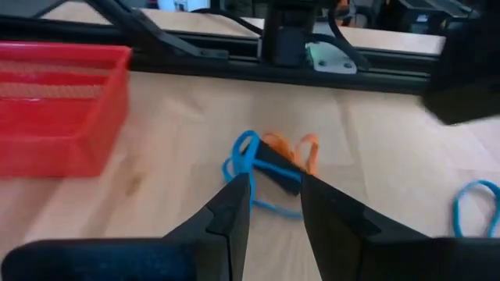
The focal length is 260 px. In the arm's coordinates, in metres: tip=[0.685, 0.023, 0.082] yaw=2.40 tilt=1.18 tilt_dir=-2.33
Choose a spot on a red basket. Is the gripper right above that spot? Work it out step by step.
Red basket: pixel (65, 79)
Going straight down, the gripper lands at: (261, 260)
Offset right in the image ≈ -0.184 m
Offset up in the image ≈ 0.143 m
Image right, in the arm's axes = (cos(yaw), sin(yaw)) = (cos(2.40), sin(2.40)) = (-0.737, 0.675)
Image up, in the arm's axes = (-sin(yaw), cos(yaw)) = (-0.675, -0.737)
Move = offset right × image right + offset up × image up = -0.184 × (-0.737, 0.675) + 0.143 × (-0.675, -0.737) = (0.039, -0.230) m
Goal = tip + move = (0.685, 0.023) + (0.039, -0.230) = (0.724, -0.207) m
Distance to move = √(0.039² + (-0.230)²) = 0.233 m
Lined up (within 0.02 m)? 0.233 ≥ 0.02, so no
